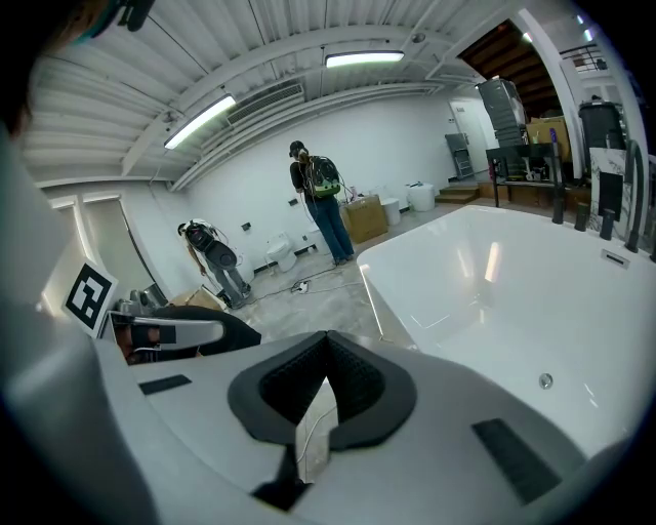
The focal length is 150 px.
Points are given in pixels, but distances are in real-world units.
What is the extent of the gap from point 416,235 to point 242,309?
2227 mm

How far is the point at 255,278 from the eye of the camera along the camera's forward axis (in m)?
2.963

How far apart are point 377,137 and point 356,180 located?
102.5 cm

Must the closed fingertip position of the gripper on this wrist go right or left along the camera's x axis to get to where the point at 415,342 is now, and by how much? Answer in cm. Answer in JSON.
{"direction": "right", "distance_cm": 15.4}

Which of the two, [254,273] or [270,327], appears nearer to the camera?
[270,327]

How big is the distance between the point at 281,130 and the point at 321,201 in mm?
2043

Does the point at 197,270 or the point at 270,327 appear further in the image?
the point at 197,270

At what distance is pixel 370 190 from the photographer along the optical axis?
2859mm

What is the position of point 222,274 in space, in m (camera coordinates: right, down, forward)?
(-1.527, 0.225, 1.960)

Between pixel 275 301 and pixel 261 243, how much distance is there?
68.28 inches

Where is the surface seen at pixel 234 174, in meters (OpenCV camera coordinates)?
(-1.895, -1.671, 2.576)

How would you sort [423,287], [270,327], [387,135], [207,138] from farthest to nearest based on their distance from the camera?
1. [387,135]
2. [207,138]
3. [270,327]
4. [423,287]

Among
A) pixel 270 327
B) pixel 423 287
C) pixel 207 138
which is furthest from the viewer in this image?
pixel 207 138

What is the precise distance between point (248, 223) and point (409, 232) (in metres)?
3.105

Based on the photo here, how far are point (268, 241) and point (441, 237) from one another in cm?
279.2

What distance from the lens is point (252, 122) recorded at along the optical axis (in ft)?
6.251

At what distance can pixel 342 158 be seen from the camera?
8.744 feet

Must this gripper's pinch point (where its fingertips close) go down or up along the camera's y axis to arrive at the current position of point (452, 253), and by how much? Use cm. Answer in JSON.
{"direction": "up", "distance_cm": 7.7}

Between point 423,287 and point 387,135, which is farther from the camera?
point 387,135

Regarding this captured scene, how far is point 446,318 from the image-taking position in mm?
614

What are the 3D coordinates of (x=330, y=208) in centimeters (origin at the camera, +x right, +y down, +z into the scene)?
(1.4, -59.0, 177.0)

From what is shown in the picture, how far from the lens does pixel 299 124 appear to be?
7.833 feet

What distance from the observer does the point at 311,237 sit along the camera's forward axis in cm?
255.8

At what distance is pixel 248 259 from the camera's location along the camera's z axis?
3131 millimetres

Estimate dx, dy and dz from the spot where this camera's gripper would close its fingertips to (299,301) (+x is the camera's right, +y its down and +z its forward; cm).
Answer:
(-30.5, 40.4, 147.3)

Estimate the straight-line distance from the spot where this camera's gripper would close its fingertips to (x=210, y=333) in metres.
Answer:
0.125

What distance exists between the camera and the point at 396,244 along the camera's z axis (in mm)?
634
